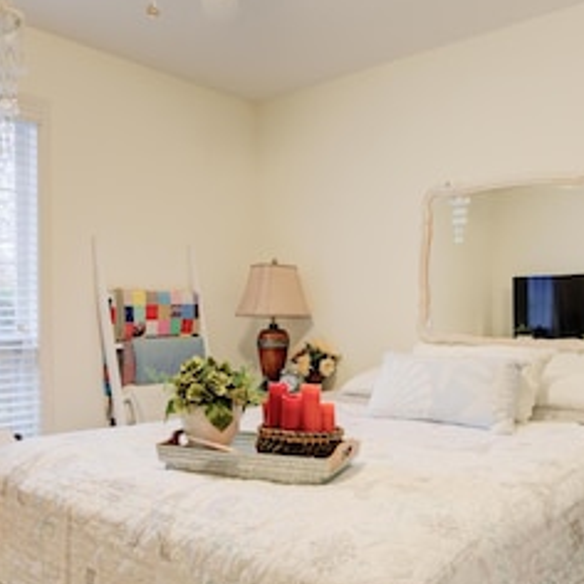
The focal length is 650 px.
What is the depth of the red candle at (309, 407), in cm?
183.0
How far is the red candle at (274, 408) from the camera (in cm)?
185.4
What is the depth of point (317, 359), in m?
3.877
